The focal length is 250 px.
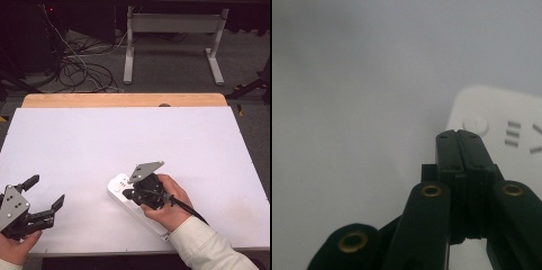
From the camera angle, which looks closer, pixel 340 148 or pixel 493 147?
pixel 493 147

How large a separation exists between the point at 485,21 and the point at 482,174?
211mm

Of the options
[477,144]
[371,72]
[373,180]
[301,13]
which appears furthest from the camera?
[301,13]

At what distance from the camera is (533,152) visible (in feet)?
0.437

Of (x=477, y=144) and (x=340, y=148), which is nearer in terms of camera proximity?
(x=477, y=144)

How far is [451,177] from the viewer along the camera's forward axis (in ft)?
0.241

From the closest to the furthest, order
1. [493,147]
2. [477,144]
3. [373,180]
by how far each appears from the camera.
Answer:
[477,144] → [493,147] → [373,180]

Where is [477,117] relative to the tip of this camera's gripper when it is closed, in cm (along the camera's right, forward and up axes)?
(2.4, 3.5, 1.7)

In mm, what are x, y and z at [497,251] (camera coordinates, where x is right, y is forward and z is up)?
(24, 63, -31)

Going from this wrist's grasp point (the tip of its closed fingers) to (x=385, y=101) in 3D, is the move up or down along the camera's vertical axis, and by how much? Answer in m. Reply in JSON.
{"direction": "up", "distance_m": 0.033}

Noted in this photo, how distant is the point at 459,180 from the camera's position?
7.2 centimetres

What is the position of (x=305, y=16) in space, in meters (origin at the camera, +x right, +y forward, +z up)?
(-0.103, 0.259, 0.121)

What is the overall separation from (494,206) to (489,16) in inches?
9.01

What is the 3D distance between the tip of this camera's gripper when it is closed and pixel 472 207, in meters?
0.042

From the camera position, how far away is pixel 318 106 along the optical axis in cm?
20.4

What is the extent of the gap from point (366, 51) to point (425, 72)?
61 millimetres

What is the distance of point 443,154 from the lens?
0.083m

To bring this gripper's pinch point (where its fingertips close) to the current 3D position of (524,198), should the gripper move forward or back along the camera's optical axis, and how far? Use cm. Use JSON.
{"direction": "back", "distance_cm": 5.0}

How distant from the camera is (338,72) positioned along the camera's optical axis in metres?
0.219

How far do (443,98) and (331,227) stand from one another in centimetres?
12.3

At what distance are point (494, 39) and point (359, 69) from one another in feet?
0.415

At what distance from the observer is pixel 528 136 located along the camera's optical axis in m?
0.138

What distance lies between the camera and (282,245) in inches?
6.17

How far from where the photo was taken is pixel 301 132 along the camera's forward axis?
194mm

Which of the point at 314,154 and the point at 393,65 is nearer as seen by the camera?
the point at 314,154

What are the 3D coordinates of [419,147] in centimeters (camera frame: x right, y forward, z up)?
(0.9, 17.8, -0.9)

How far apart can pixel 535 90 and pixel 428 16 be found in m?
0.129
